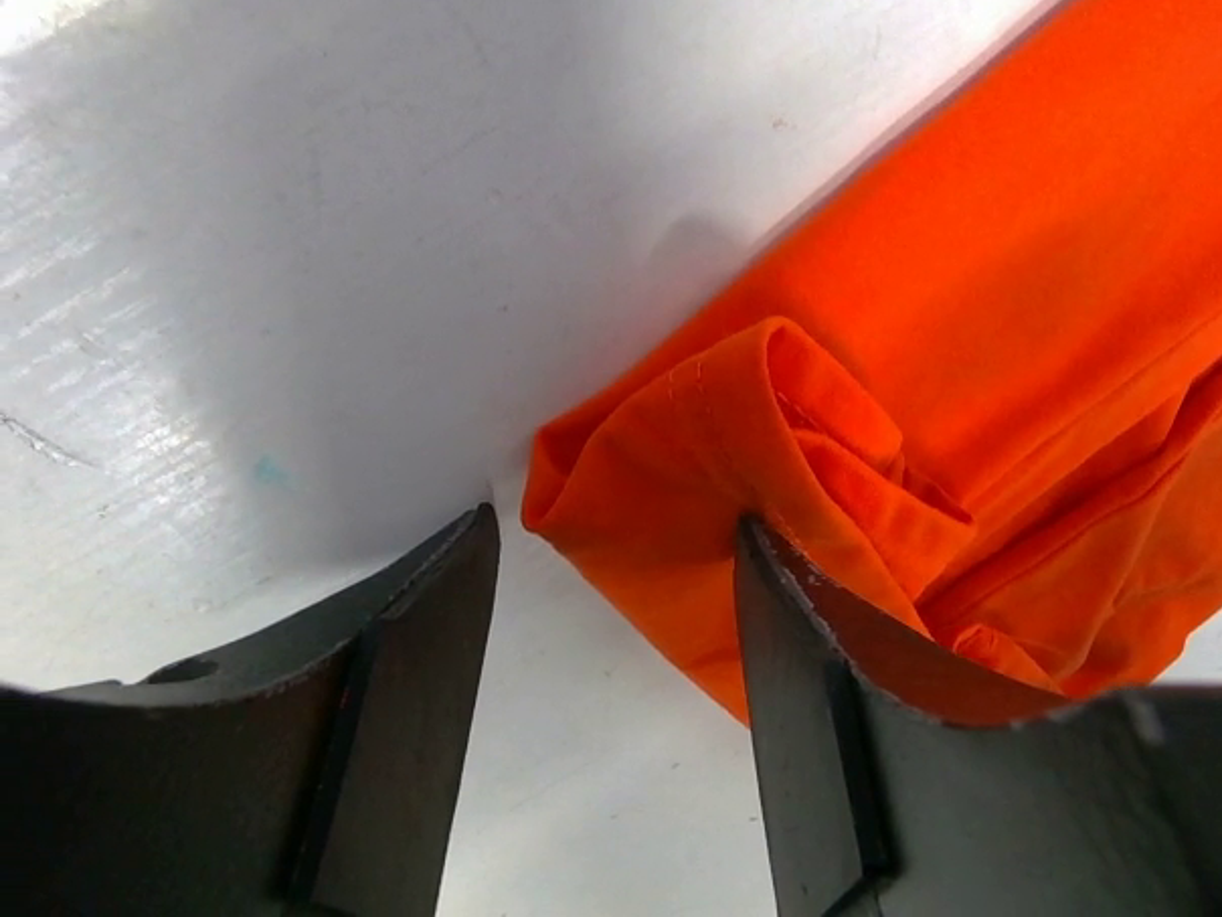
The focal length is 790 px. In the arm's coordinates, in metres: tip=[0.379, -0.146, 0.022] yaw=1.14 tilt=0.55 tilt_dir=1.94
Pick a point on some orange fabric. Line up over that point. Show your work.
Orange fabric: at (1000, 385)
Going straight down, the gripper lands at: (613, 530)
Error right in the picture ≈ 0.094 m
Error up in the picture ≈ 0.013 m
Picture right, in the arm's axes = (cos(yaw), sin(yaw)) = (cos(1.14), sin(1.14)) = (0.418, 0.909)
Picture up, in the arm's axes = (-sin(yaw), cos(yaw)) = (-0.909, 0.418)
Move = error right × picture right + error up × picture up = 0.094 × (0.418, 0.909) + 0.013 × (-0.909, 0.418) = (0.027, 0.091) m
New position = tip + move = (0.379, -0.146) + (0.027, 0.091) = (0.406, -0.055) m
Length of the move = √(0.027² + 0.091²) = 0.095 m
Already lined up (within 0.02 m)? 0.095 ≥ 0.02, so no
